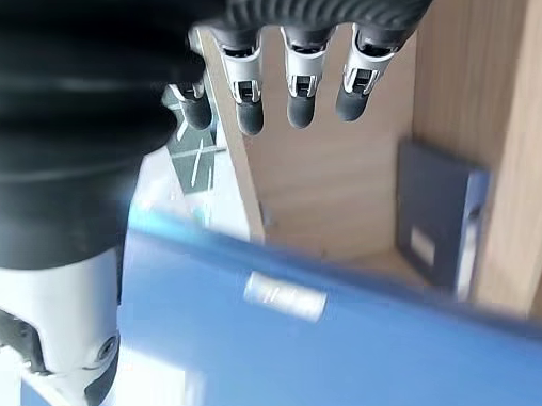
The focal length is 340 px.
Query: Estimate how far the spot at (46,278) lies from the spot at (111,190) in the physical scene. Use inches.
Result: around 0.8 in
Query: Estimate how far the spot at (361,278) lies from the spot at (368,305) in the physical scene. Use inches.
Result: around 0.5 in
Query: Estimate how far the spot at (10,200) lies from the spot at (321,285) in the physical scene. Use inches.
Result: around 5.8 in
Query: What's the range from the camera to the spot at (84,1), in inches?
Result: around 1.6 in
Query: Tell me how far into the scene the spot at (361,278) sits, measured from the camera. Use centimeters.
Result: around 17.9 cm
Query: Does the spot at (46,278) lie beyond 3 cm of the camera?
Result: yes
